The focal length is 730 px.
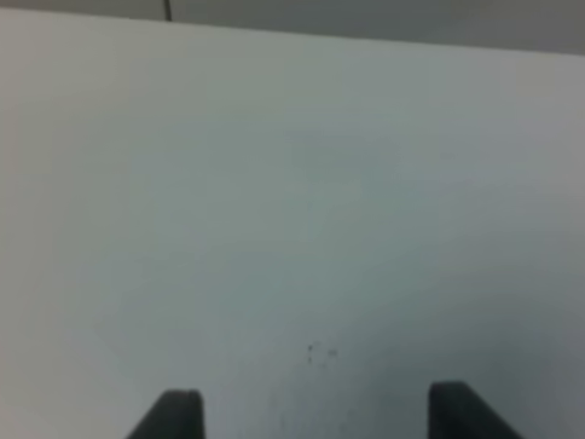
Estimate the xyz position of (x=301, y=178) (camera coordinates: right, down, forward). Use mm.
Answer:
(4, -18, 328)

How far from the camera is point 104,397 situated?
28.6 centimetres

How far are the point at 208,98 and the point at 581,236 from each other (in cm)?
17.8

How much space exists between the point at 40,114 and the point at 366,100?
0.147 meters

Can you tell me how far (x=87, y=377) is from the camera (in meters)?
0.288

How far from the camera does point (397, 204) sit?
12.84 inches

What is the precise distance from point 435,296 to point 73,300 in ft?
0.492

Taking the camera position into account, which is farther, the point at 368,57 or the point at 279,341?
the point at 368,57

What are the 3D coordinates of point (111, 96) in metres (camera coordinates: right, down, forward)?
(-0.082, -0.056, 0.334)

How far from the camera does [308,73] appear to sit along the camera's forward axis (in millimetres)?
349

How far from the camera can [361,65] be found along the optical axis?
353 mm

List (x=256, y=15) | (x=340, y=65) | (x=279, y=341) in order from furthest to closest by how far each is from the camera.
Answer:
1. (x=256, y=15)
2. (x=340, y=65)
3. (x=279, y=341)

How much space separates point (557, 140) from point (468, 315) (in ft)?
0.319

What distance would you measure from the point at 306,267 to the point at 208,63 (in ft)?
0.358

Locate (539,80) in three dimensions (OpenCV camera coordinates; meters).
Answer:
(0.118, -0.067, 0.358)

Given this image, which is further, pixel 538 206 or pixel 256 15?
pixel 256 15

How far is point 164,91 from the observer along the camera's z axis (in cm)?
33.8

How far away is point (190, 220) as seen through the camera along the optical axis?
316mm

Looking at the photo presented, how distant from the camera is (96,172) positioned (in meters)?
0.320

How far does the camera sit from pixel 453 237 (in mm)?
322

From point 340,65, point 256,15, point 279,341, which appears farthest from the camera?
point 256,15

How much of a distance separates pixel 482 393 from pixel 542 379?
2.6 centimetres
